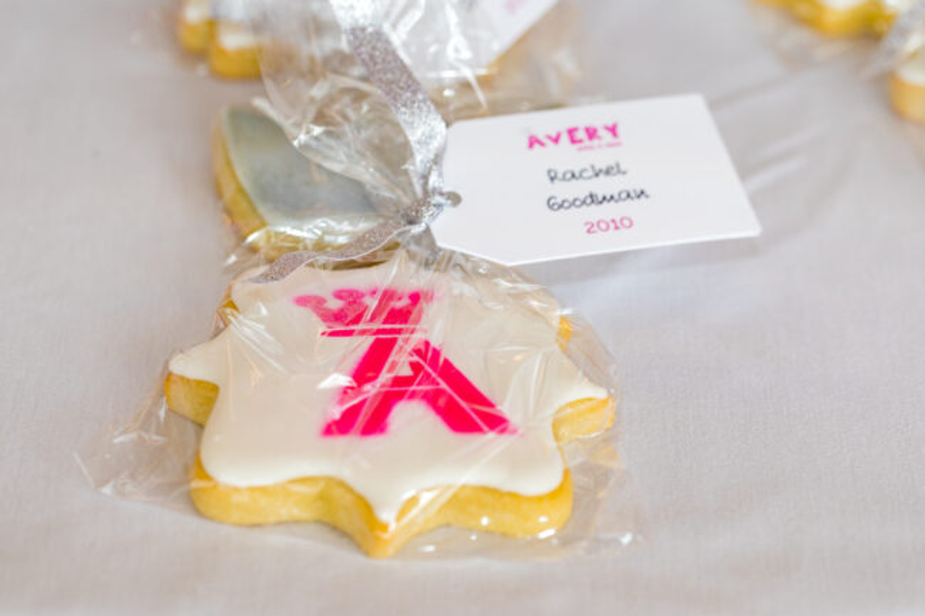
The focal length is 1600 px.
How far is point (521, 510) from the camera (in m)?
0.29
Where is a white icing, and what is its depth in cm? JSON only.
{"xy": [413, 440], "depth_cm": 29.5}
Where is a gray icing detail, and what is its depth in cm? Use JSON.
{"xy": [288, 177], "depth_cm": 35.7}
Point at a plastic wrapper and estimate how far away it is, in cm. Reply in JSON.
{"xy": [386, 414], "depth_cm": 29.9}
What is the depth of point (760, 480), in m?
0.31
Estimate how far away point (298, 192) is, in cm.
35.3
